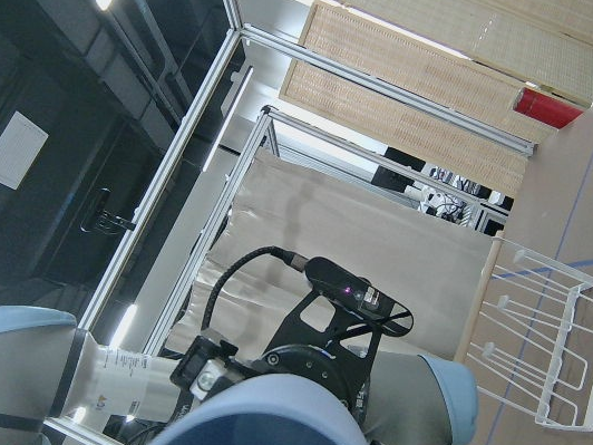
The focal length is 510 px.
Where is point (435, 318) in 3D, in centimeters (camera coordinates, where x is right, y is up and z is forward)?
(52.0, -35.9, 191.8)

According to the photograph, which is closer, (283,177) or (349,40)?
(349,40)

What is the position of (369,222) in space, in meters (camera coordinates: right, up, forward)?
(0.285, 0.000, 2.002)

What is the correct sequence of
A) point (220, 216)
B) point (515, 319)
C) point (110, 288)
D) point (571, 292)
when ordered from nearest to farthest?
point (571, 292) < point (515, 319) < point (110, 288) < point (220, 216)

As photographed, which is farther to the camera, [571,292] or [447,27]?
[447,27]

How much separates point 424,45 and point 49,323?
157.8 centimetres

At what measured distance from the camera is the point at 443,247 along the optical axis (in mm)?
1966

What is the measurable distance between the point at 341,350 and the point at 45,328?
1.583 feet

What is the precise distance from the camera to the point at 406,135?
6.342 ft

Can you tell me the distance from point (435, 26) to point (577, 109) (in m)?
0.831

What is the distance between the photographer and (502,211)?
1.979 metres

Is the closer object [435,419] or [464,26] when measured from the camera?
[435,419]

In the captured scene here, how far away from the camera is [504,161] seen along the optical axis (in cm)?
187.1

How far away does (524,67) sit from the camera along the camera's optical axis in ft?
6.040

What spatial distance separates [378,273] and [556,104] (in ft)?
2.976

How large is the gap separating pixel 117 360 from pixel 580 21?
2081 millimetres

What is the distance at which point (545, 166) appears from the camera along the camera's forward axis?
1.270m

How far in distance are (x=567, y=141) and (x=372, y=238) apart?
900 mm

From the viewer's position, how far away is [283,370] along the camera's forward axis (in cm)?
35.0

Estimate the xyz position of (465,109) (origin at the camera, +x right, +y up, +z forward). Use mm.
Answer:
(616, 411, 1857)

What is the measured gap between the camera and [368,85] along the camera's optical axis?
143.6 centimetres

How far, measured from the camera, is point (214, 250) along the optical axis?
2023 millimetres

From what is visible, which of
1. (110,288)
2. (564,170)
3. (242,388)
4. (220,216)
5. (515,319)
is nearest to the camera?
(242,388)
